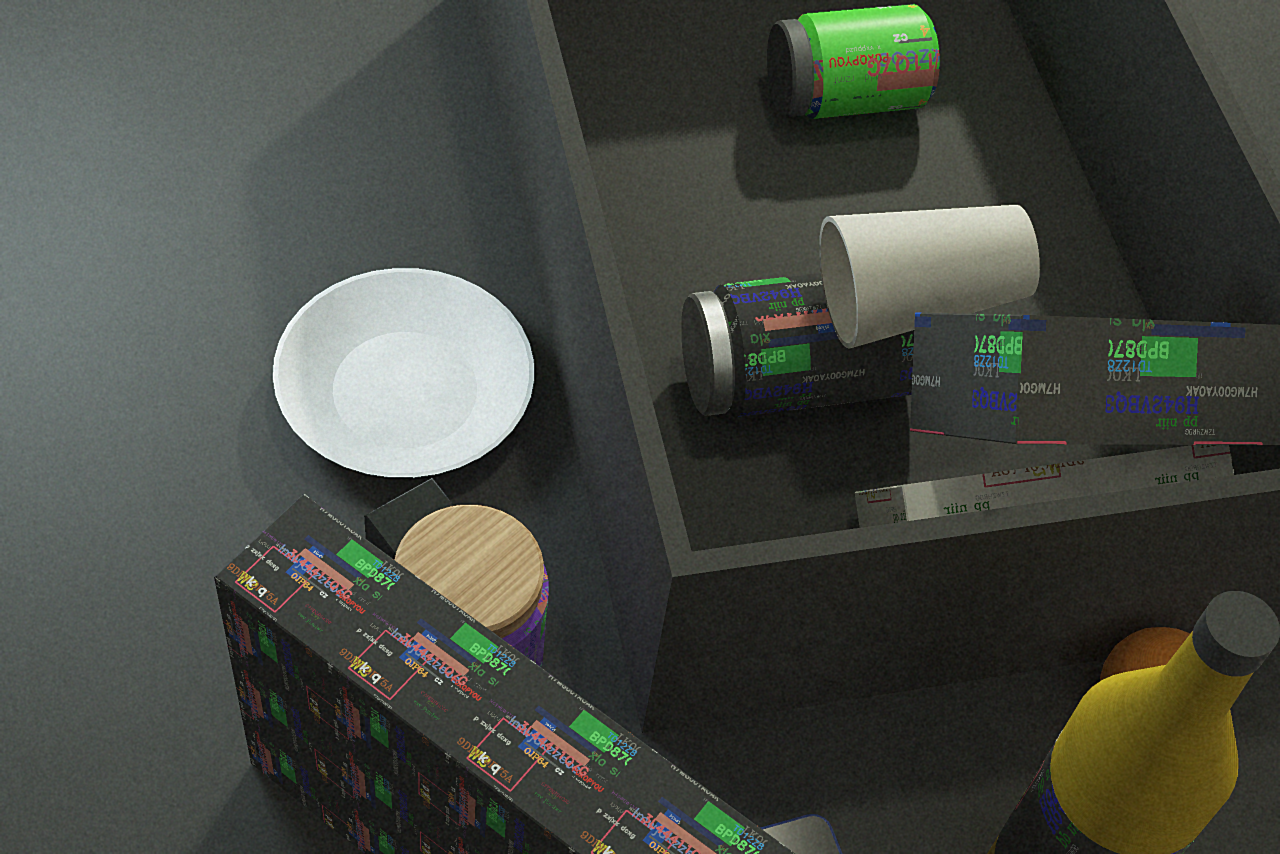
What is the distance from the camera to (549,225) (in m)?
1.137

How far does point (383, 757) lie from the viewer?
0.865m

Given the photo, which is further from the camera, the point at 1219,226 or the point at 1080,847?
the point at 1219,226

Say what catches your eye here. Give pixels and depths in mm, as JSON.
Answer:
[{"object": "plate", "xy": [403, 372], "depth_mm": 1160}]

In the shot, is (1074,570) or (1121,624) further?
(1121,624)

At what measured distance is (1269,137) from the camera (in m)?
1.344

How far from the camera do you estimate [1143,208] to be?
1.225 metres

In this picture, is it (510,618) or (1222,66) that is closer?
(510,618)

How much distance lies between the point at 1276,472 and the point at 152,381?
64.5 cm

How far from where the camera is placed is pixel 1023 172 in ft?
4.265

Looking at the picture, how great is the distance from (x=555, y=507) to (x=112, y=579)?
25.5 centimetres

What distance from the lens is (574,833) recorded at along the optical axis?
2.603 ft

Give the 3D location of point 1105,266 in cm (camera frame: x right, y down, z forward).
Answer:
(30.8, -10.6, 125.8)

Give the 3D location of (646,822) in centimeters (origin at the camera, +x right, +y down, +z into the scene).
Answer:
(0.3, 16.6, 79.9)

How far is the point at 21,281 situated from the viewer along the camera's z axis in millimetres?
1179

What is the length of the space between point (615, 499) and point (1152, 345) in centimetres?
29.4

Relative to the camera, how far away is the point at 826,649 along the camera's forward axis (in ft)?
3.290

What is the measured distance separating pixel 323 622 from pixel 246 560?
0.048 meters
